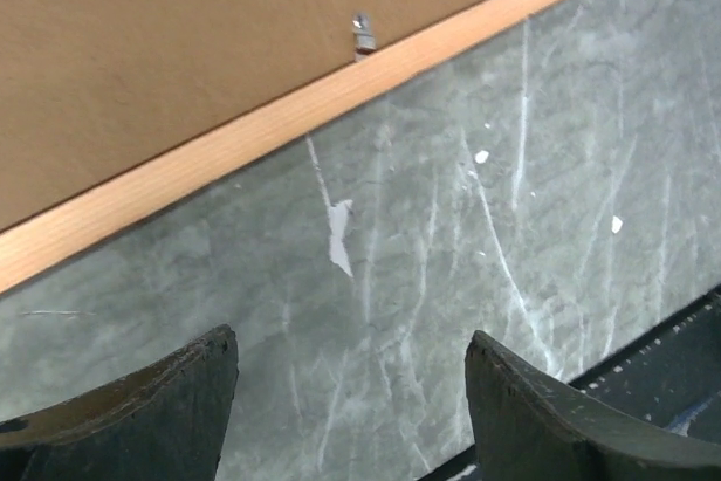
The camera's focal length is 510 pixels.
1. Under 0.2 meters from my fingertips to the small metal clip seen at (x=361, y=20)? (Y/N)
Y.
